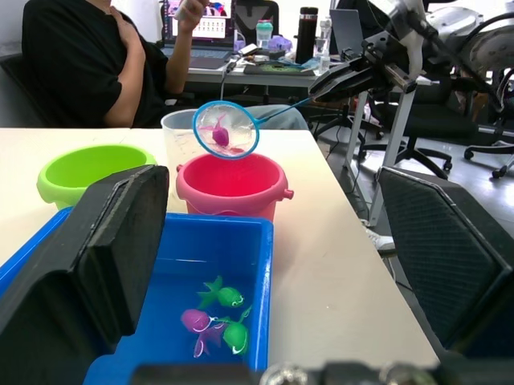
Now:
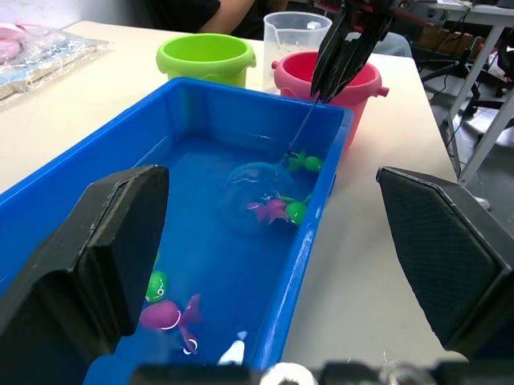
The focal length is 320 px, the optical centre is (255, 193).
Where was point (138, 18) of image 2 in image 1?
[22, 117]
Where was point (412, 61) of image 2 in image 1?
[307, 133]
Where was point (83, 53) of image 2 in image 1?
out of view
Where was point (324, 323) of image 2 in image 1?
out of view
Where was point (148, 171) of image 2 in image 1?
on the gripper
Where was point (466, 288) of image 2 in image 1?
on the gripper
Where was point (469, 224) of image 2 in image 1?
on the gripper
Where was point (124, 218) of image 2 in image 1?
on the gripper
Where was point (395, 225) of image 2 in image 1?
on the gripper
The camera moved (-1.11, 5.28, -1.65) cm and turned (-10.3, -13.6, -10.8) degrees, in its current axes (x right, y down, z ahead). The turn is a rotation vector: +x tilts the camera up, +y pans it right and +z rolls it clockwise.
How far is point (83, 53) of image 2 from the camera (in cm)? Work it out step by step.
In image 1: out of view, so can't triangulate
Depth by eye ≈ 55.7 cm
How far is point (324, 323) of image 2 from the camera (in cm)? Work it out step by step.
In image 1: out of view, so can't triangulate
Depth by eye ≈ 20.4 cm
